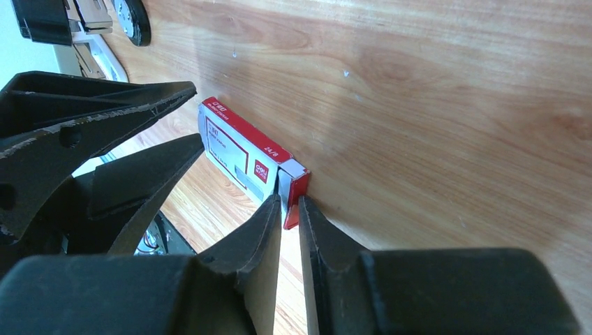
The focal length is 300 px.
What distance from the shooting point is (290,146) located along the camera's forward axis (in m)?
0.144

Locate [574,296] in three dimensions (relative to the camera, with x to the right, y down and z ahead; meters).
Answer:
(0.074, 0.034, 0.078)

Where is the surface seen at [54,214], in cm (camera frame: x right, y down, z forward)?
(-11.1, 2.3, 13.8)

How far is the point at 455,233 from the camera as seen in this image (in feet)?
0.316

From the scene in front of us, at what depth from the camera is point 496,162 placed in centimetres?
8.0

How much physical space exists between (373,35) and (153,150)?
0.484 ft

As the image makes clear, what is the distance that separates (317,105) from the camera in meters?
0.120

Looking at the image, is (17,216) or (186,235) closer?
(17,216)

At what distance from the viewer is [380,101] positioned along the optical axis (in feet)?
0.324

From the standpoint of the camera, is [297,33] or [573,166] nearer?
[573,166]

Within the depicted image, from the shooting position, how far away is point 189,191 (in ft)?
0.942

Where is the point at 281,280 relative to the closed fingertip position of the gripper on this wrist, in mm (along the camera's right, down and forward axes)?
(-2, 62, 59)

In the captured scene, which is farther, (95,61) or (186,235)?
(186,235)

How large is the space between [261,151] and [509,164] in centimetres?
9.9

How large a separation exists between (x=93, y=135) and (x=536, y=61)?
0.147m

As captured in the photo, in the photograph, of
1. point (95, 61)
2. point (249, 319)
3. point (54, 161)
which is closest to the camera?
point (249, 319)

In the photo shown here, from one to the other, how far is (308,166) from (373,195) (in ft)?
0.115

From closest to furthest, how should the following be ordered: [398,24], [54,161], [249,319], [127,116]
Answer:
[249,319], [398,24], [54,161], [127,116]

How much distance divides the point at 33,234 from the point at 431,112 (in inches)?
5.96

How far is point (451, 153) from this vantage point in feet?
0.288

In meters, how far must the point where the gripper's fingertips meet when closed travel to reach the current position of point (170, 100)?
0.079

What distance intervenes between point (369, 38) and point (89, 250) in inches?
5.64

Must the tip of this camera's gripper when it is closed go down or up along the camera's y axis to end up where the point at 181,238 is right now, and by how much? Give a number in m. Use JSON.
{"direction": "down", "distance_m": 0.075}

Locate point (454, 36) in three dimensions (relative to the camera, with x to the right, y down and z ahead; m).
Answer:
(0.041, -0.033, 0.076)

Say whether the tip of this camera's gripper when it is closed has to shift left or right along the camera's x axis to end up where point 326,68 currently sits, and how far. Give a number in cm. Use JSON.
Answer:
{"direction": "right", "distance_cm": 1.8}

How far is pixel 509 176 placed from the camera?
7.9 centimetres

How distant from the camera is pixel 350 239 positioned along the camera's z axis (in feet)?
0.292
